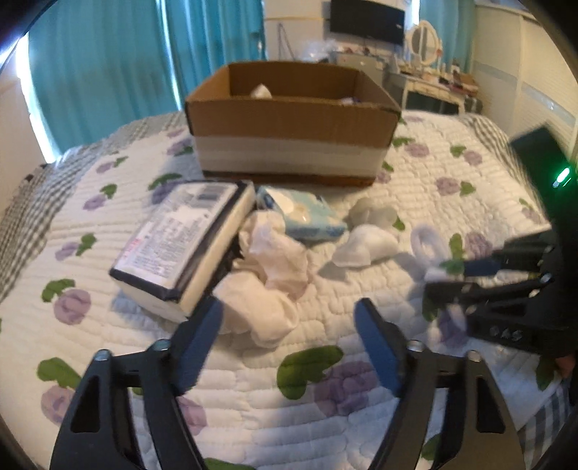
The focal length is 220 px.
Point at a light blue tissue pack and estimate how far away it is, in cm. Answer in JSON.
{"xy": [307, 213], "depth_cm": 18.8}
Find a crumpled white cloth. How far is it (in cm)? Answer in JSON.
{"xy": [271, 267], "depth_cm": 13.2}
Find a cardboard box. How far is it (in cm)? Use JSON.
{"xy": [289, 119], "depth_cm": 17.9}
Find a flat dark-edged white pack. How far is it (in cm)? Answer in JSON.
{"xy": [180, 246], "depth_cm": 12.9}
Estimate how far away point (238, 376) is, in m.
0.124
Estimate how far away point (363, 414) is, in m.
0.108
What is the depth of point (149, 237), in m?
0.136
